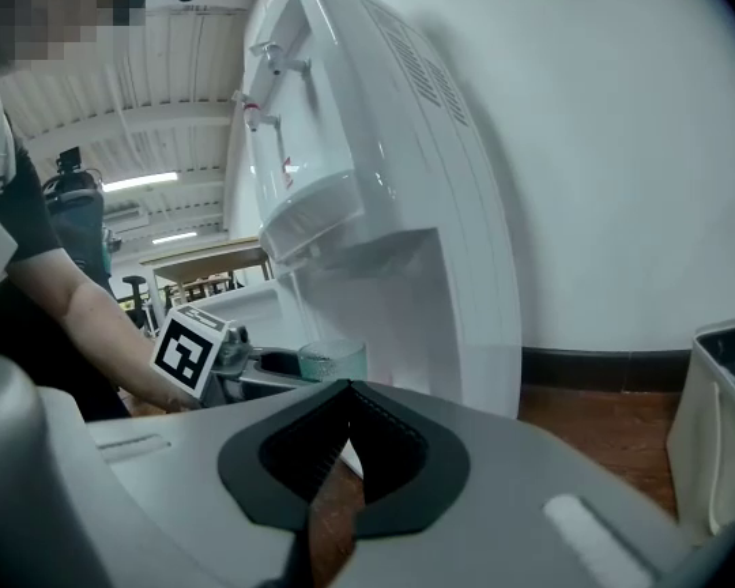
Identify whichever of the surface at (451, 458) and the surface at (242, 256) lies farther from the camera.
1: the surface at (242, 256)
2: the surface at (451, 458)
1: the surface at (242, 256)

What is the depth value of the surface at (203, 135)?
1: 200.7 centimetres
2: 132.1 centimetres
1: 200.7 centimetres

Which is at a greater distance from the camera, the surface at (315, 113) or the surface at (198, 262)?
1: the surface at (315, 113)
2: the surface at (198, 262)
2: the surface at (198, 262)

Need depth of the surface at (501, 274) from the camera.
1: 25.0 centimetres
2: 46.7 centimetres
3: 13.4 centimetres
1: 25.0 centimetres

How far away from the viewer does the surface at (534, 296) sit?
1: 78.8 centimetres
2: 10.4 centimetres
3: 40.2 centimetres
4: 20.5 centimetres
3: 40.2 centimetres

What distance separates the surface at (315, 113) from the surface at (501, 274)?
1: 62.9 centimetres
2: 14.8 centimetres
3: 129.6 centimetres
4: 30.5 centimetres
4: 30.5 centimetres

